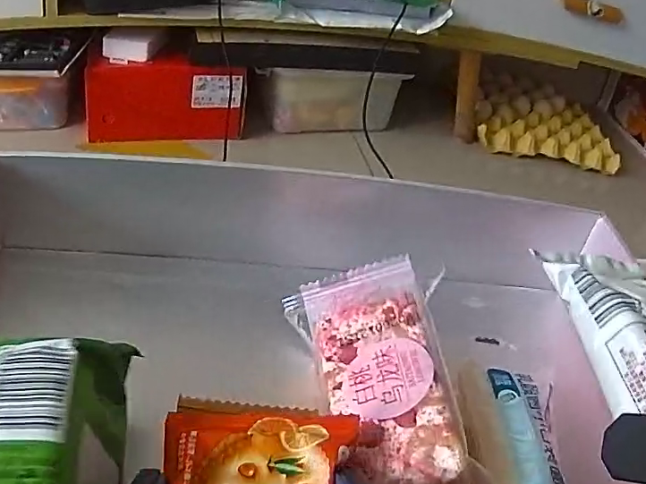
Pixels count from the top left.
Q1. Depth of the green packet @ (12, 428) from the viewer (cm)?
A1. The depth is 14.3 cm.

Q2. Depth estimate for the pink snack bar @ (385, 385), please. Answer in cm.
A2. Close to 18.7 cm.

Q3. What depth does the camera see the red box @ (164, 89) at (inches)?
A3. Its depth is about 34.5 in.

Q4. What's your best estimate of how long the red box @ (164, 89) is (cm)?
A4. That's around 22.7 cm.

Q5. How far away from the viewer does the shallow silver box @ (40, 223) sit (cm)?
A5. Maybe 23.9 cm.

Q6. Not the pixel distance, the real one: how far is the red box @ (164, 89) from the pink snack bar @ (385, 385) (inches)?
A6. ~31.1 in

